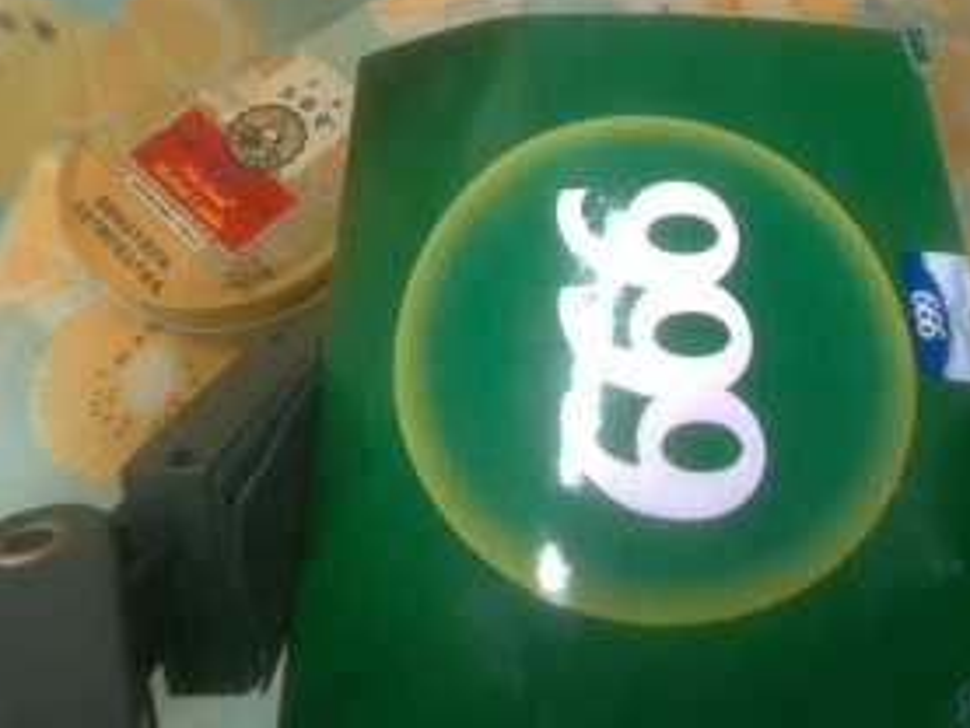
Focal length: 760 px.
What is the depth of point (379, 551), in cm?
6.7
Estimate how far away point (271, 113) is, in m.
0.192
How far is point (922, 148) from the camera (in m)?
0.081
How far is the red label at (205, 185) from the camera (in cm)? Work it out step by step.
Real span: about 1.7 cm
Edge pixels: (183, 208), (233, 158)
Apparent span = sqrt((233 - 183)^2 + (208 - 158)^2) = 71 px
Depth = focal length * real span / apparent span = 760 * 1.7 / 71 = 18.2 cm
